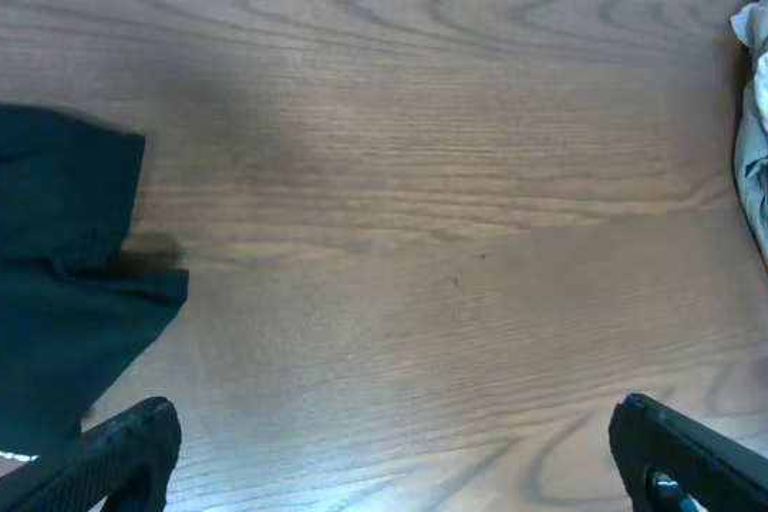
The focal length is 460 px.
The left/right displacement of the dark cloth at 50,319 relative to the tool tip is 196 mm to the left.
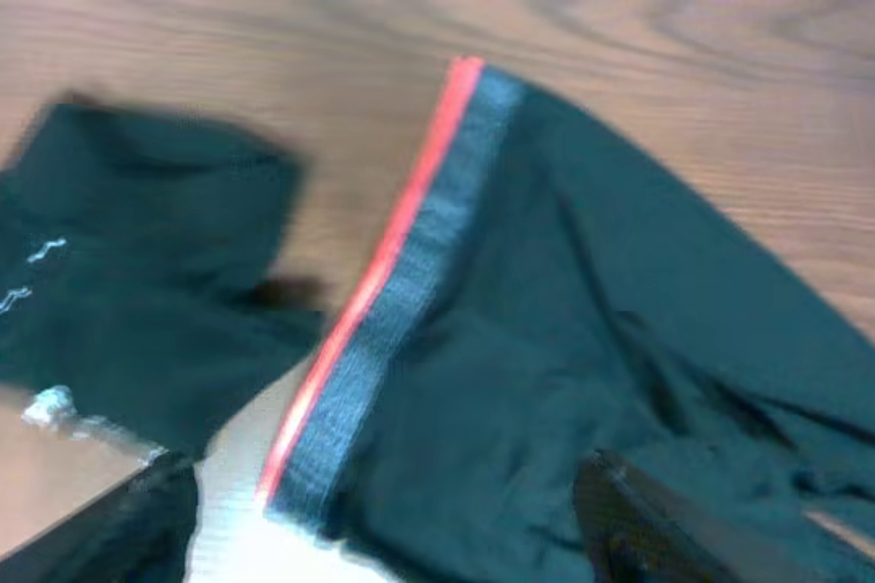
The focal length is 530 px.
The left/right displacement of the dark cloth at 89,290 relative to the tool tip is 171 mm to the left.
